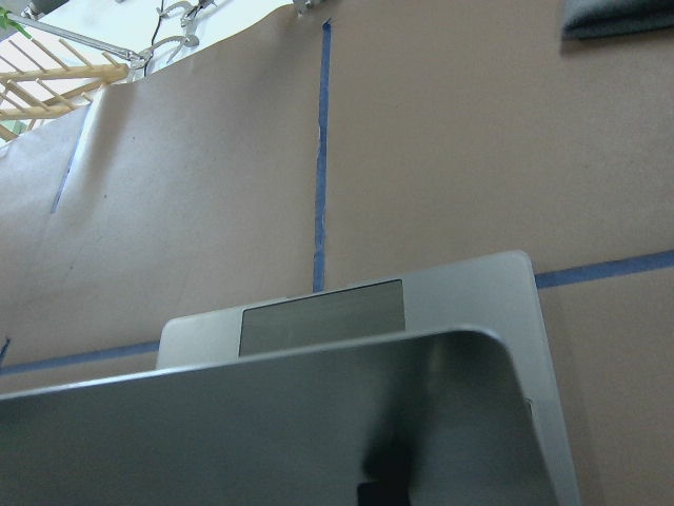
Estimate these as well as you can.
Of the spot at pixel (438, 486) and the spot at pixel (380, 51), the spot at pixel (438, 486) is higher.
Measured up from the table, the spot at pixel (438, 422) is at 17.9cm.
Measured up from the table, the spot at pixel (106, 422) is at 20.4cm.
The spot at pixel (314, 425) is 18.6cm above the table.
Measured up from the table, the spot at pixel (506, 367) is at 19.3cm.
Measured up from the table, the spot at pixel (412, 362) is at 20.0cm.
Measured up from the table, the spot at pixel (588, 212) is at 0.0cm.
